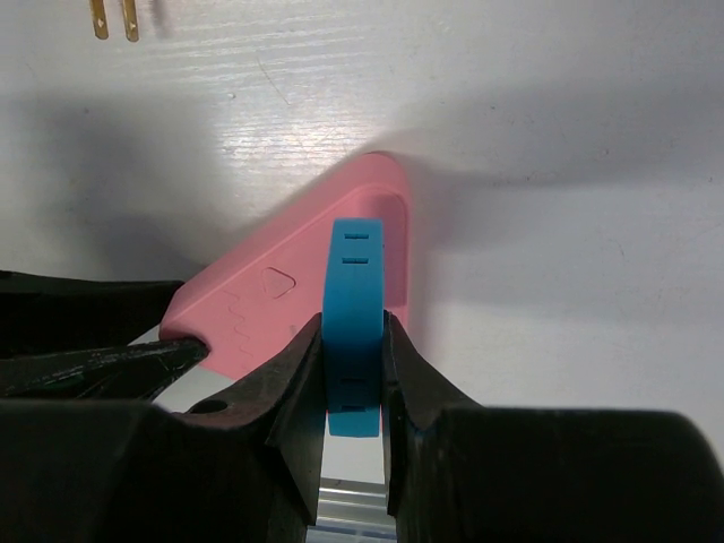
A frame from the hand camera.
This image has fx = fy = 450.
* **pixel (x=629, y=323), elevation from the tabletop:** 0.0 cm
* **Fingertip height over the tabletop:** 7.3 cm
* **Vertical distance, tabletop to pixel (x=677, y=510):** 16.4 cm
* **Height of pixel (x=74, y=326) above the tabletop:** 4.9 cm
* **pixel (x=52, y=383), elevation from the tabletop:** 8.8 cm
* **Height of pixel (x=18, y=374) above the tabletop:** 9.2 cm
